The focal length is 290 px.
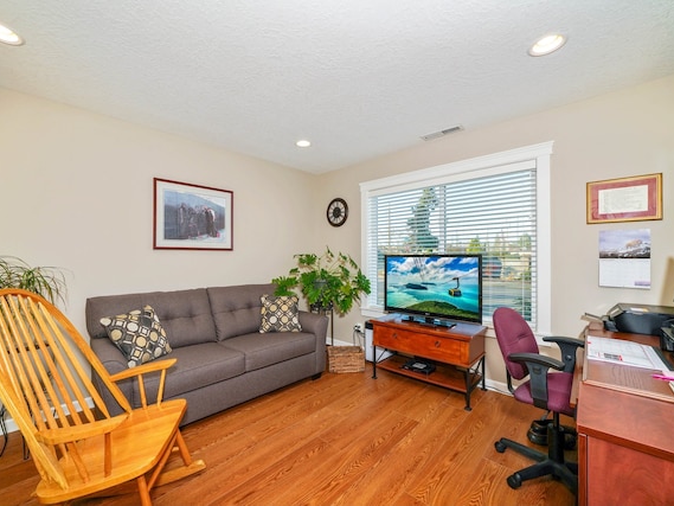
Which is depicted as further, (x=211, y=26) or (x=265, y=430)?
(x=265, y=430)

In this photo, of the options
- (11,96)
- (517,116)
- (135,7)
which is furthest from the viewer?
(517,116)

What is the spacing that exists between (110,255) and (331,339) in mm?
2839

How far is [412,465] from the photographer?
6.14 feet

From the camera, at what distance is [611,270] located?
7.85 feet

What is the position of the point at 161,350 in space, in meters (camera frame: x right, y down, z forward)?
(-1.44, 0.79, 2.30)

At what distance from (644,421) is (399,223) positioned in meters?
2.75

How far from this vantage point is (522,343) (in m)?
2.09

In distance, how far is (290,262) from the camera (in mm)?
4186

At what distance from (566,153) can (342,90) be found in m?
1.95

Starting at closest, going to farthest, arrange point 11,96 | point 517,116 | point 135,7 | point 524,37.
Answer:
point 135,7 → point 524,37 → point 11,96 → point 517,116

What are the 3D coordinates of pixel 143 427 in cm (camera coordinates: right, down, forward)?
(-103, 92, 149)

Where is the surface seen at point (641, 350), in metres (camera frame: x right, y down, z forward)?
(1.63, 0.52, 1.67)

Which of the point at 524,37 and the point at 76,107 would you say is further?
the point at 76,107

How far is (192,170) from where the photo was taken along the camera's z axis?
10.2 feet

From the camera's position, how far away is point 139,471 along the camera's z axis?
1187 millimetres

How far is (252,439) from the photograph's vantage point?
207cm

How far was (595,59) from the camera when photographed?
1.98m

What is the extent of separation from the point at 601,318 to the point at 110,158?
4247 millimetres

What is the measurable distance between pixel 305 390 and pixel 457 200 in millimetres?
2497

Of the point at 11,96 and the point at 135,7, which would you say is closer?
the point at 135,7

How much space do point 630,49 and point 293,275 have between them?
3662 mm

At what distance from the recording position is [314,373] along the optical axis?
3.07m
